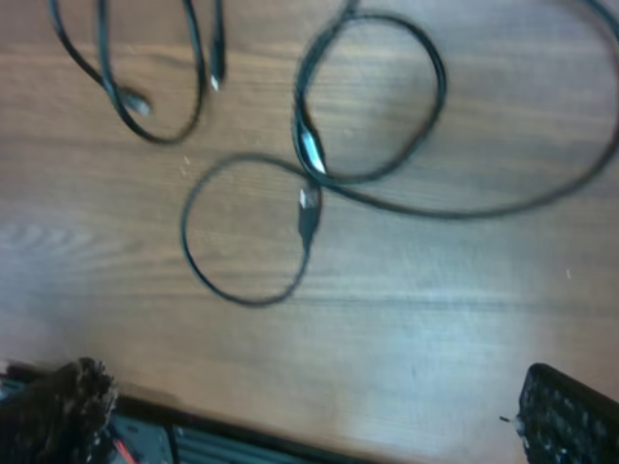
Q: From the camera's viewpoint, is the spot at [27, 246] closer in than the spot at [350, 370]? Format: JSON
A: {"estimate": false}
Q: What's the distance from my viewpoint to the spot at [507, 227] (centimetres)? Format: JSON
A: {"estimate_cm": 27.3}
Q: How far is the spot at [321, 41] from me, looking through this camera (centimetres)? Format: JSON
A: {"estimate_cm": 26.3}
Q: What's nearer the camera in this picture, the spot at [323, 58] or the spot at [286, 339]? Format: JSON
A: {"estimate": "spot at [323, 58]"}
